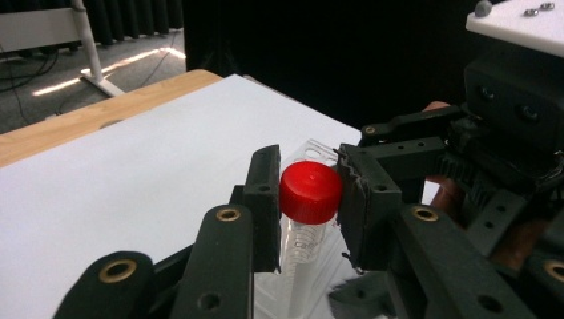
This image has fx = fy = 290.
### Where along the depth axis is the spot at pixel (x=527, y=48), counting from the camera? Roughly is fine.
Approximately 13 centimetres.

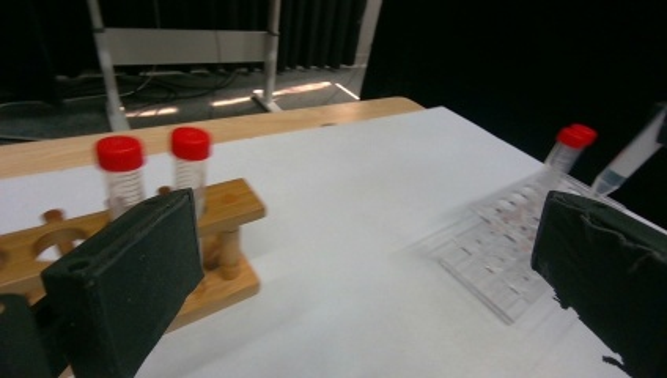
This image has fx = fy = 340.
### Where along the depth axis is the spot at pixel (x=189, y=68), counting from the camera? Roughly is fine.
Approximately 205 centimetres.

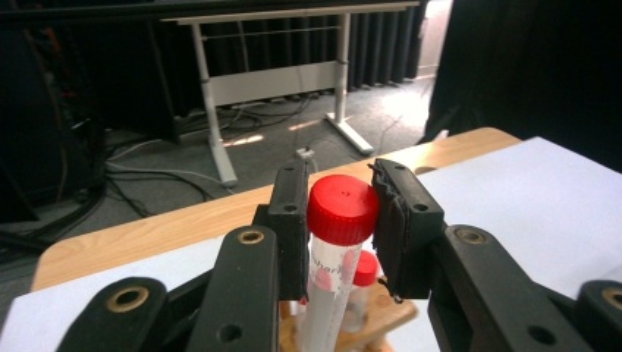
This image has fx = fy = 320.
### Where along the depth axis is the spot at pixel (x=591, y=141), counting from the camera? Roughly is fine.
Approximately 108 centimetres.

